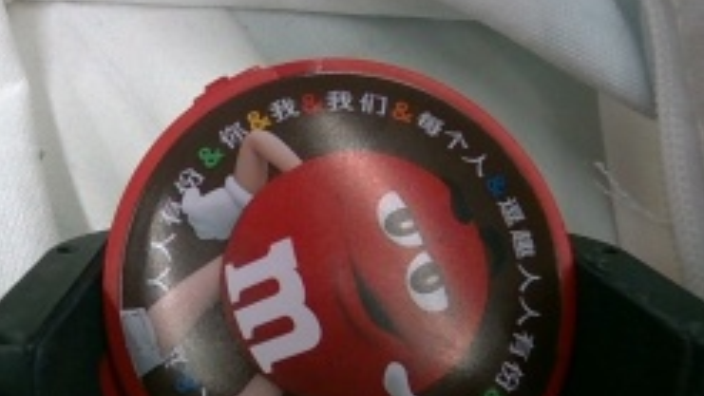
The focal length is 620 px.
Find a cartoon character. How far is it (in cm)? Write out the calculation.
Location: (346, 277)
Endpoints: (189, 277), (457, 363)
Apparent size = √((457 − 189)² + (363 − 277)²) = 281 px
Actual size ≈ 3.6 cm
Depth = focal length × actual size / apparent size = 620 × 3.6 / 281 = 7.9 cm
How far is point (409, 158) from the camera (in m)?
0.08
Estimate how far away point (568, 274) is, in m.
0.08
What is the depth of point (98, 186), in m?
0.16
